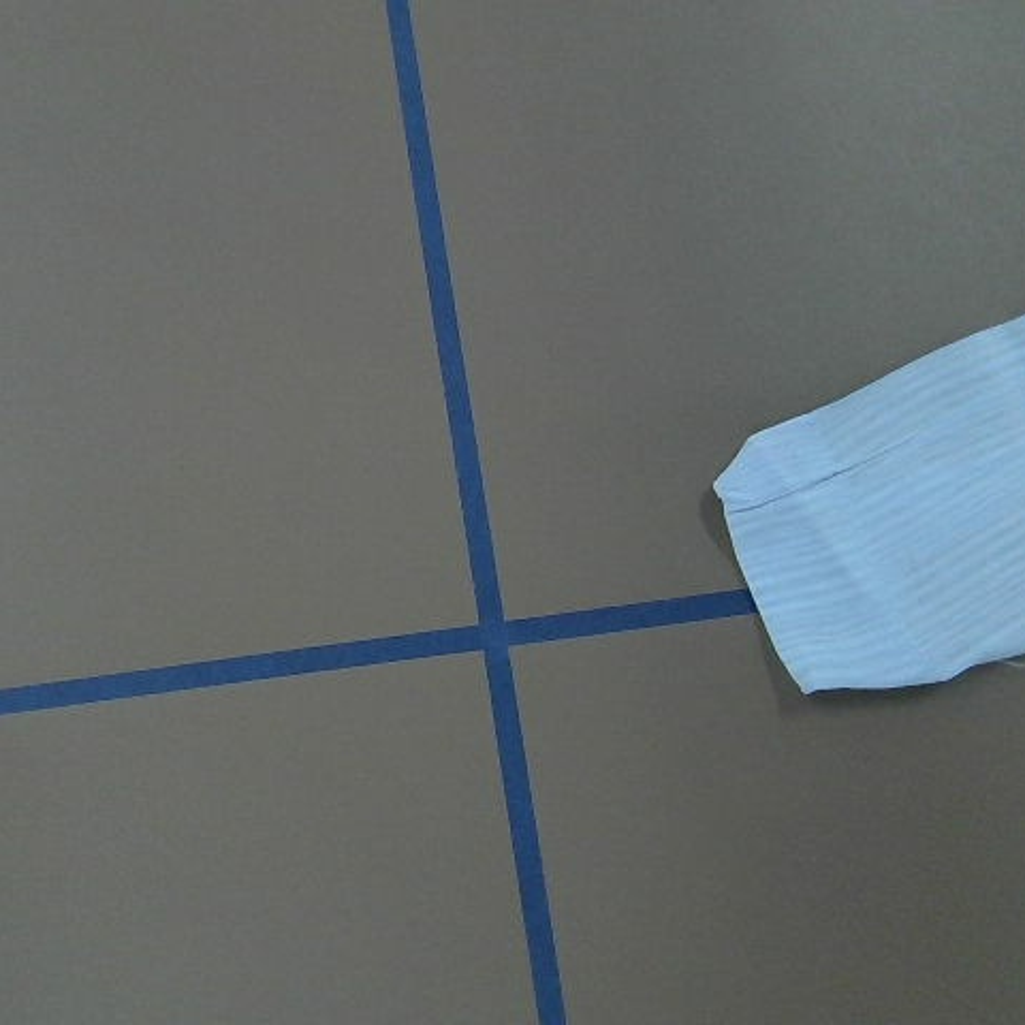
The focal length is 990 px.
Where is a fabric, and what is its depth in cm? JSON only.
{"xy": [891, 513], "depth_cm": 39.0}
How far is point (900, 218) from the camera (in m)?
0.412
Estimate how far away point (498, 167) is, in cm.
42.7
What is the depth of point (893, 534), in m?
0.388
